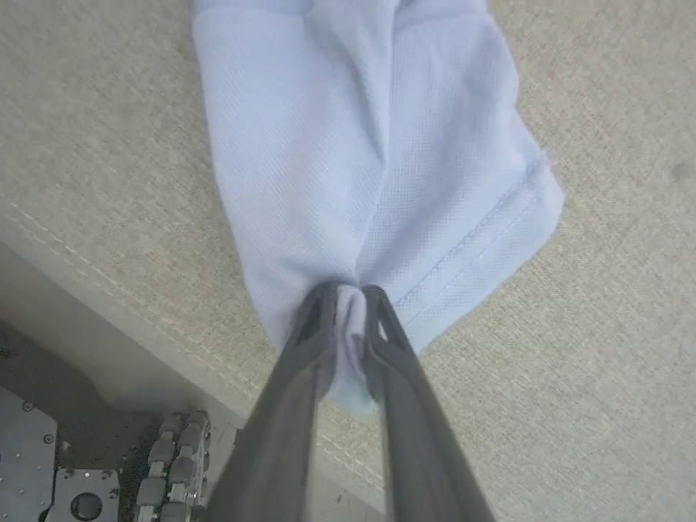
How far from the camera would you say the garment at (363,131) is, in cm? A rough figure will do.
The garment at (363,131) has a depth from the camera of 11 cm.
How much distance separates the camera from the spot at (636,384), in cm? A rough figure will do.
From the viewpoint of this photo, the spot at (636,384) is 17 cm away.
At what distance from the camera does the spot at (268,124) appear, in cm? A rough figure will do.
Looking through the camera, the spot at (268,124) is about 11 cm away.
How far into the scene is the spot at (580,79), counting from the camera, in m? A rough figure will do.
Looking through the camera, the spot at (580,79) is about 0.14 m away.
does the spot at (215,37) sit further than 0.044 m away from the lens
Yes
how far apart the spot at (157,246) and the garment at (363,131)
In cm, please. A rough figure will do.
The distance of the spot at (157,246) from the garment at (363,131) is about 8 cm.
